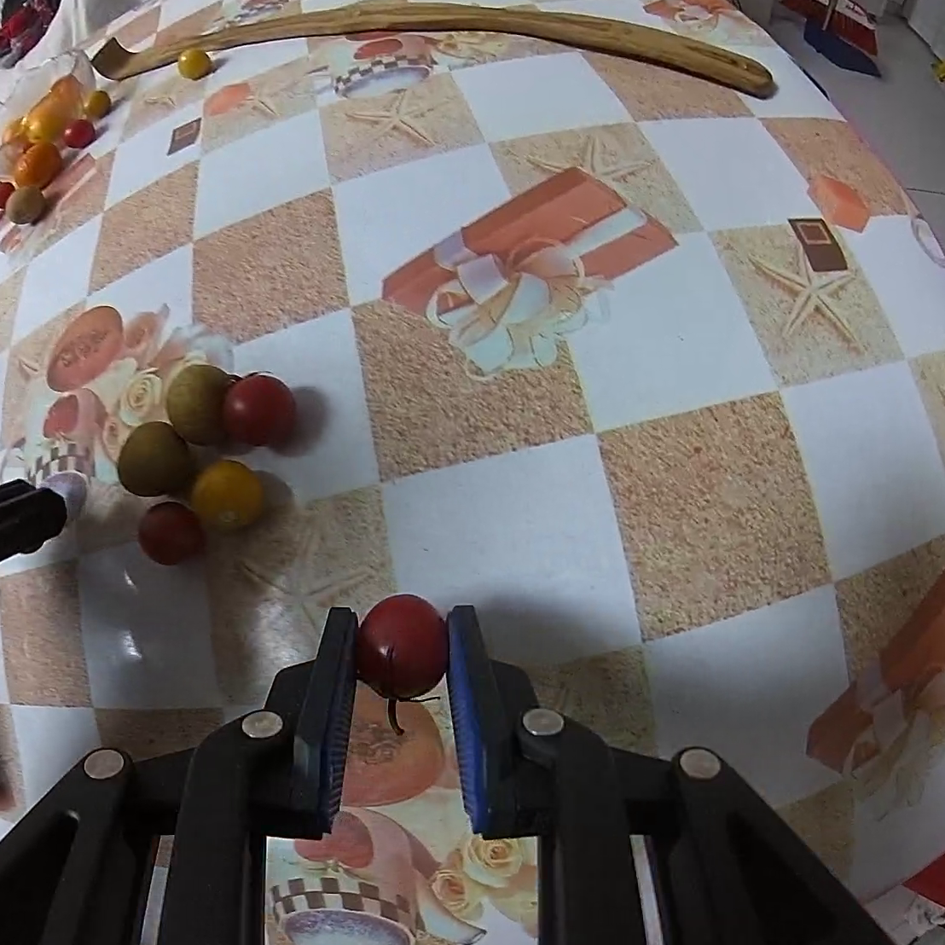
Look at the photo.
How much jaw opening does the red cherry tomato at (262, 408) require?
2.3 cm
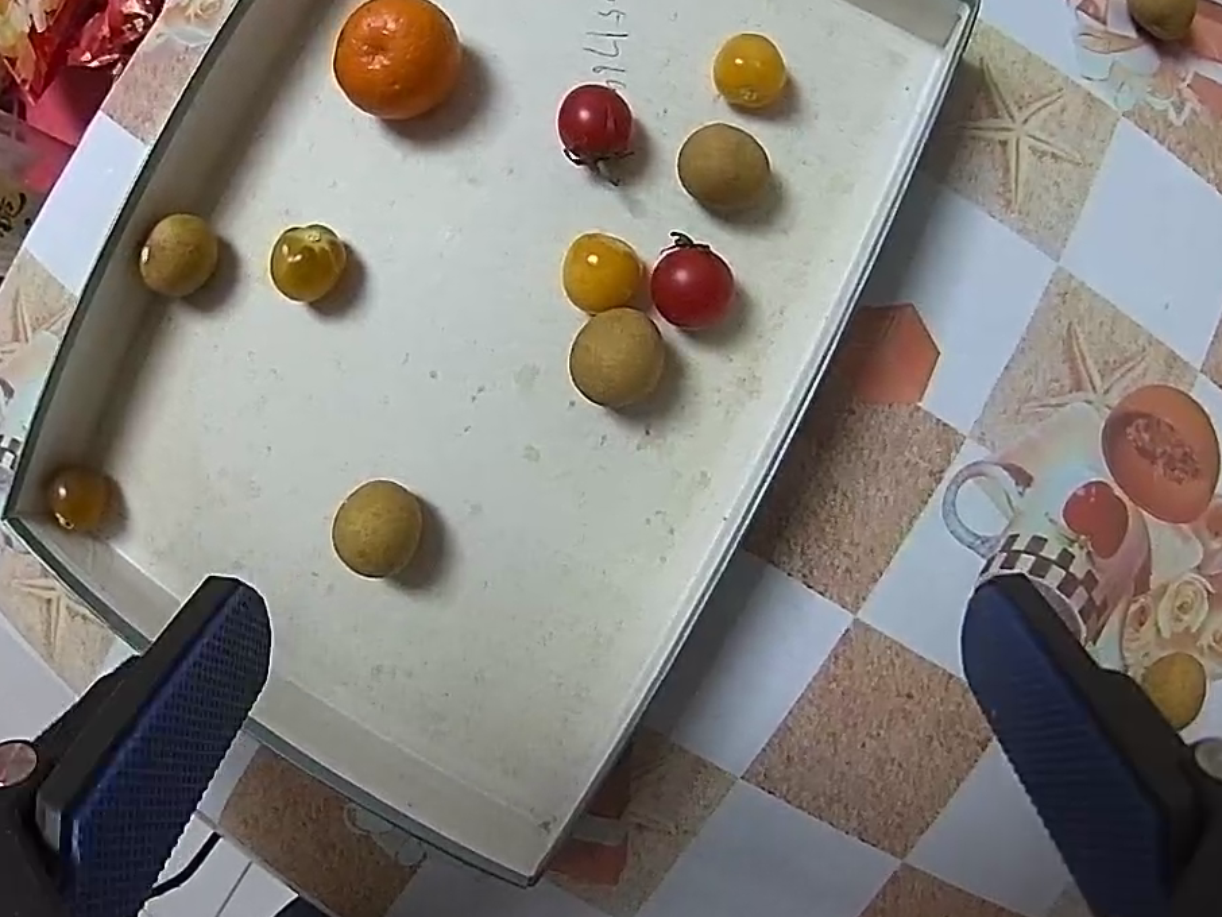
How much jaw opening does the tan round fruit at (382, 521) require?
2.5 cm
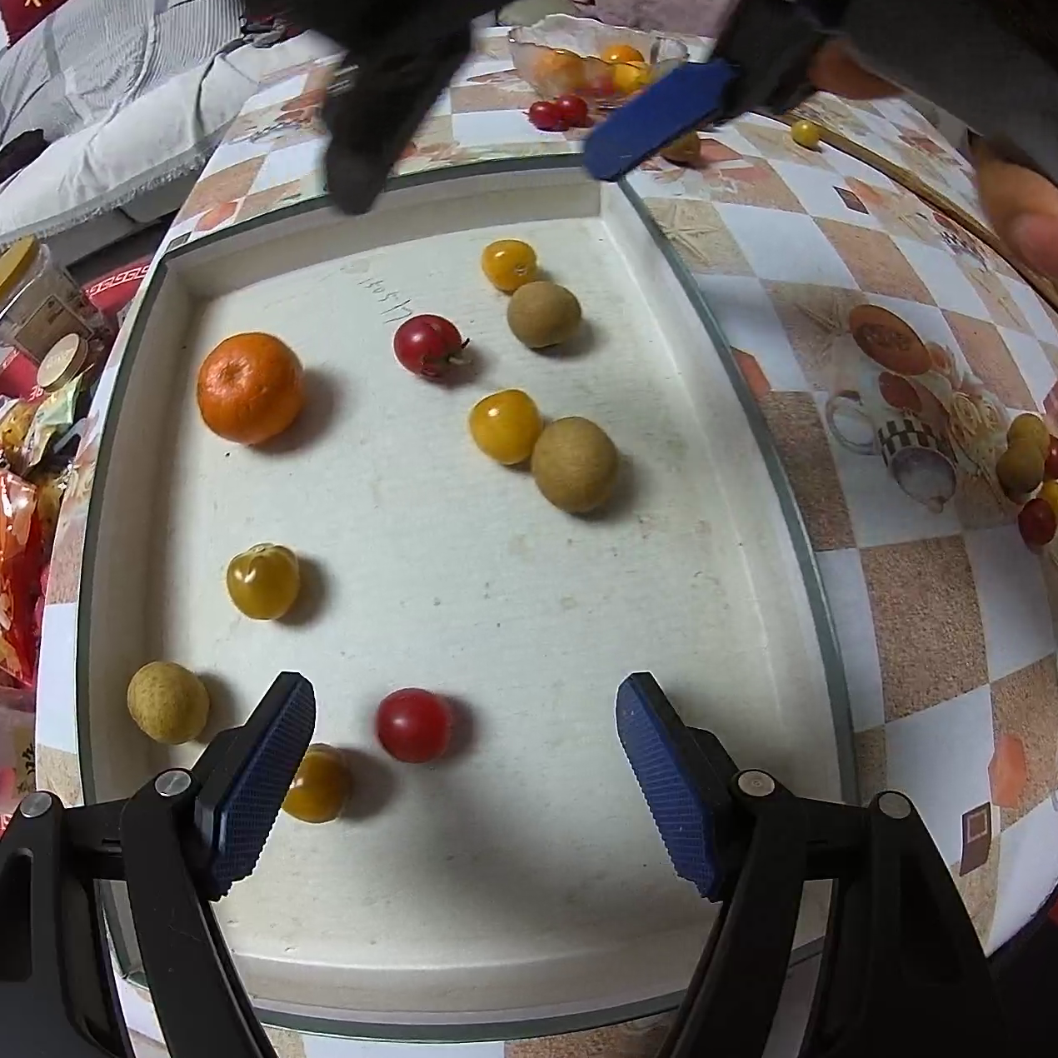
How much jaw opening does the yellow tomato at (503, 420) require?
2.0 cm
